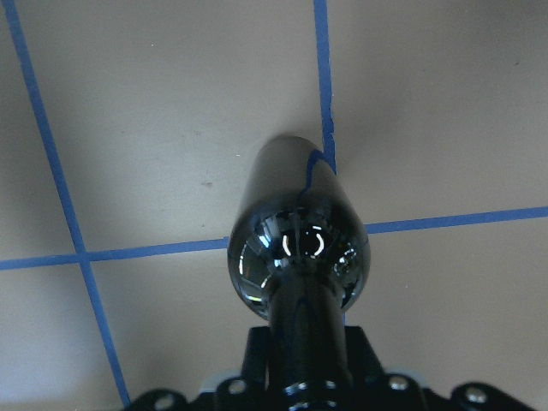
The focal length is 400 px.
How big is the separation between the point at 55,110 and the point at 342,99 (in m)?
0.24

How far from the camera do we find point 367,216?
1.172 feet

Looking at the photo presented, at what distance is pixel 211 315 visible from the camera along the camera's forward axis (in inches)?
15.65

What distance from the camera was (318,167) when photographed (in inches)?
10.02

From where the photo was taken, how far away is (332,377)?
113 mm

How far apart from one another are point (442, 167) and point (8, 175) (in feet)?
1.26

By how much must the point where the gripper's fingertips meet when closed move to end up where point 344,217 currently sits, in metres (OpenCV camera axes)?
(0.020, -0.053, 0.026)

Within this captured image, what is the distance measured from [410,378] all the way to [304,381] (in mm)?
31

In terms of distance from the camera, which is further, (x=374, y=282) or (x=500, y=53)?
(x=374, y=282)

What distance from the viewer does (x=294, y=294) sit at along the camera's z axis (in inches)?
5.87

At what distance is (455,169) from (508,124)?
0.05m

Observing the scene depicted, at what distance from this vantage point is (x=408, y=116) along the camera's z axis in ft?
1.07

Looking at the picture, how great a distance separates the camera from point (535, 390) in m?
0.42

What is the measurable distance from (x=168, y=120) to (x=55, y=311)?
0.769ft

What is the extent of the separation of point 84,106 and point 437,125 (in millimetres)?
296

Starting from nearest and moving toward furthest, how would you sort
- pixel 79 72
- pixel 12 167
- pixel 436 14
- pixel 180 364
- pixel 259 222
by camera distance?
pixel 259 222, pixel 436 14, pixel 79 72, pixel 12 167, pixel 180 364

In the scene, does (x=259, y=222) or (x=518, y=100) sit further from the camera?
(x=518, y=100)

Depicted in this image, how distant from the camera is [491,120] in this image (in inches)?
12.85

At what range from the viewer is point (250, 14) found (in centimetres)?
30.4

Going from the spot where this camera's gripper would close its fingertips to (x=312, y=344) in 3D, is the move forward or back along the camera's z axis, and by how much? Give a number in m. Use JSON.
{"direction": "back", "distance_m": 0.035}

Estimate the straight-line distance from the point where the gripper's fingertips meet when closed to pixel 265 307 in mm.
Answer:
26

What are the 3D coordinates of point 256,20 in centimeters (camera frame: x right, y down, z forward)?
(-1.8, -14.1, 30.6)

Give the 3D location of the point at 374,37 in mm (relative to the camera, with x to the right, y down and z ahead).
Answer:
(74, -129, 308)

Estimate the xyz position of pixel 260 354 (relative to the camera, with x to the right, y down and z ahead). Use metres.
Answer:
(-0.006, 0.052, 0.134)

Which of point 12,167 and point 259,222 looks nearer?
point 259,222

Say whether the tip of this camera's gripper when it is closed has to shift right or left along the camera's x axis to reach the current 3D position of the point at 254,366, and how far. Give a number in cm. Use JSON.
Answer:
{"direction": "left", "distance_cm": 1.9}

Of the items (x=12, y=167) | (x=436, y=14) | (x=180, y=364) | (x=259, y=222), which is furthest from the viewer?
(x=180, y=364)
